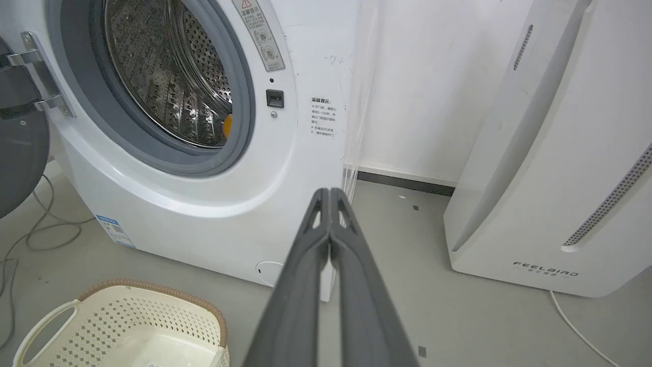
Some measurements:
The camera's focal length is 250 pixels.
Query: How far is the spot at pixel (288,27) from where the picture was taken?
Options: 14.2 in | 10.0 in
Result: 10.0 in
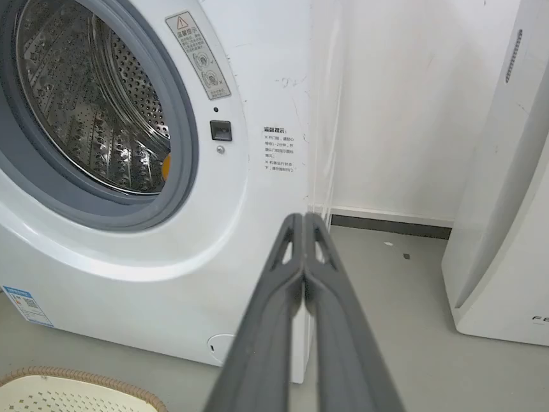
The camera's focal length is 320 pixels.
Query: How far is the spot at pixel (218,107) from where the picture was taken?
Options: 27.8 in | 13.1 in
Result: 13.1 in
